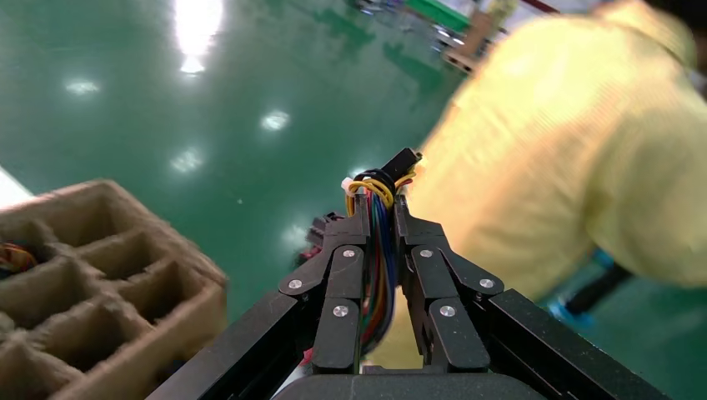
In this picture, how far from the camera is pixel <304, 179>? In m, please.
2.42 metres.
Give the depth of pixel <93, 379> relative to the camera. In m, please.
0.36 metres.
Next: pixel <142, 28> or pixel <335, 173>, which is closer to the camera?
Pixel <335, 173>.
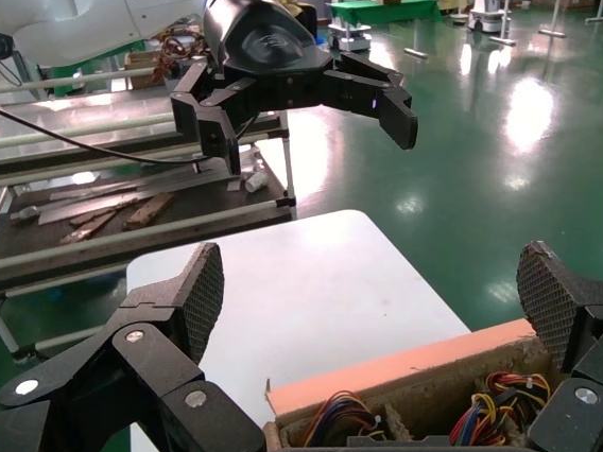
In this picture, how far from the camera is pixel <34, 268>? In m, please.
1.61 metres.
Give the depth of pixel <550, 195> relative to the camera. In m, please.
2.60 metres.
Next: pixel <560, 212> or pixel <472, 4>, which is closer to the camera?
Pixel <560, 212>.
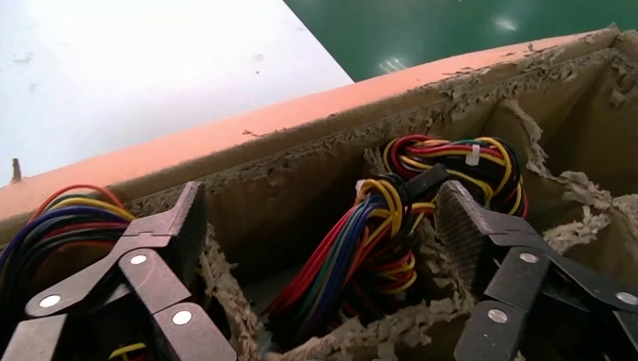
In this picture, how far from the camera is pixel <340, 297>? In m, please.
0.18 metres.
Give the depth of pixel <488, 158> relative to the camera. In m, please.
0.18 metres.
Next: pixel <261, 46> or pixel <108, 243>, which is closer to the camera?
Pixel <108, 243>.
